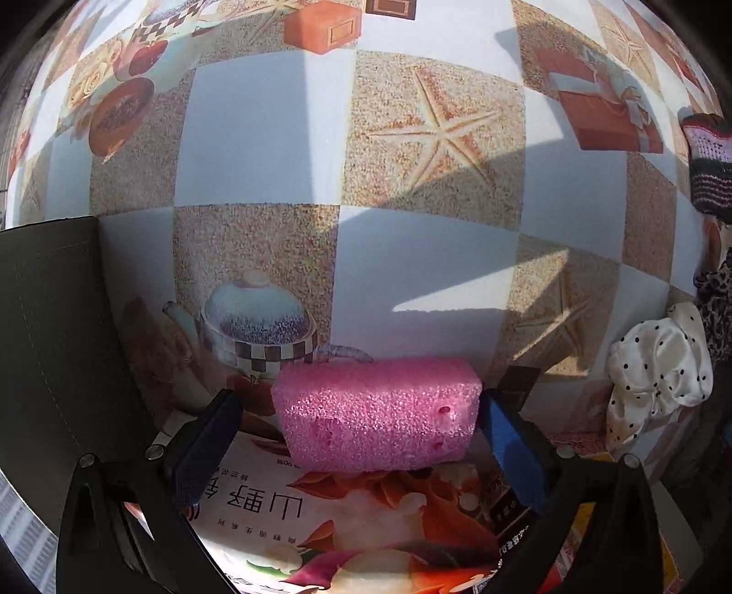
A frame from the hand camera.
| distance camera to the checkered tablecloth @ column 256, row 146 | 8.0 centimetres |
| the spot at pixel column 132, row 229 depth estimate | 8.9 centimetres |
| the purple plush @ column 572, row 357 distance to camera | not found |
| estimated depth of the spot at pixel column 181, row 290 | 9.8 centimetres |
